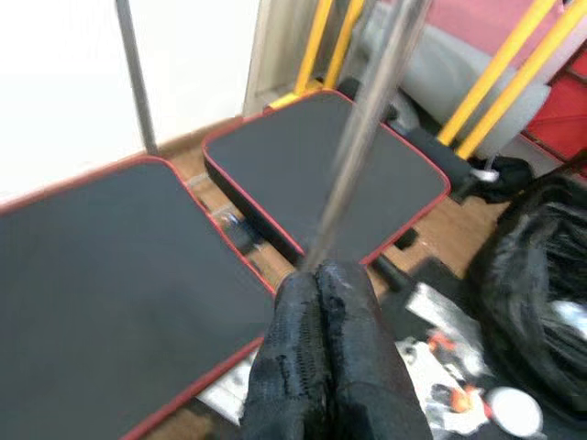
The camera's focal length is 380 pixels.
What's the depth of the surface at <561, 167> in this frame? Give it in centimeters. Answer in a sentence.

From the lens, the surface at <561, 167> is about 117.4 centimeters away.

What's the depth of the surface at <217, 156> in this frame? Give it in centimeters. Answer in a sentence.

Measured from the camera, the surface at <217, 156> is 51.7 centimeters away.

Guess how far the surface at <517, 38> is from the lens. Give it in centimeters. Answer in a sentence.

The distance between the camera and the surface at <517, 38> comes out to 88.9 centimeters.

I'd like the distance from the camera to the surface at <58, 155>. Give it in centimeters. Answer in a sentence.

The distance between the camera and the surface at <58, 155> comes out to 84.2 centimeters.

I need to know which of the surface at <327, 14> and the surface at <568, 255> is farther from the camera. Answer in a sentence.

Between the surface at <327, 14> and the surface at <568, 255>, the one lying at greater depth is the surface at <327, 14>.

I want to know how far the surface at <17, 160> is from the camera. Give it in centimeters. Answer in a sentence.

Measured from the camera, the surface at <17, 160> is 78.6 centimeters away.

